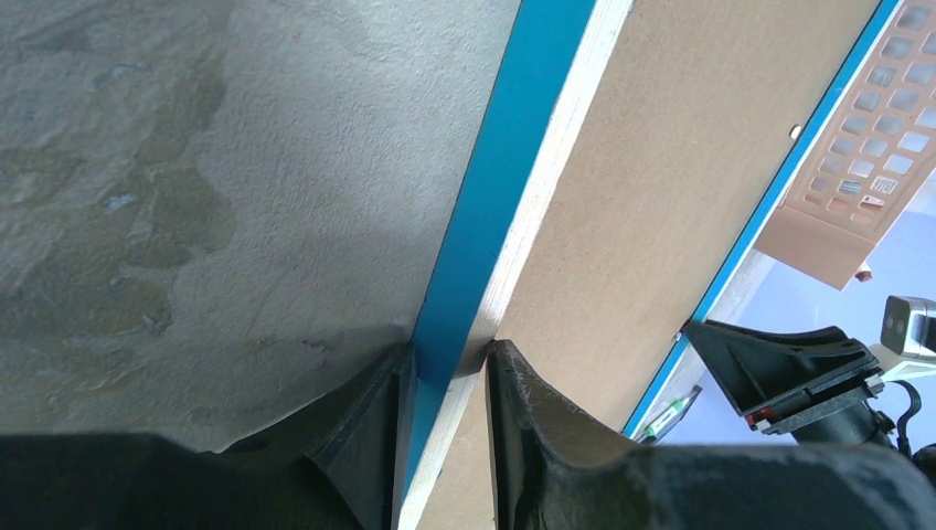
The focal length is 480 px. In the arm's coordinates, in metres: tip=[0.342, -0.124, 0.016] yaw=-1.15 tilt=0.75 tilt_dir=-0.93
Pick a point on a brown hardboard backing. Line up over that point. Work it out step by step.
Brown hardboard backing: at (723, 66)
Going straight down, the gripper lands at: (450, 349)
Offset right in the picture ≈ 0.159 m
Offset up in the picture ≈ 0.055 m
Picture right, in the arm's axes = (cos(yaw), sin(yaw)) = (cos(-1.15), sin(-1.15)) = (0.408, -0.913)
Picture up, in the arm's axes = (-sin(yaw), cos(yaw)) = (0.913, 0.408)
Move = offset right × picture right + offset up × picture up = 0.159 × (0.408, -0.913) + 0.055 × (0.913, 0.408) = (0.115, -0.123) m
New position = tip + move = (0.342, -0.124) + (0.115, -0.123) = (0.457, -0.247) m
Distance to move = √(0.115² + (-0.123)²) = 0.168 m
Already lined up (within 0.02 m)? 0.168 ≥ 0.02, so no
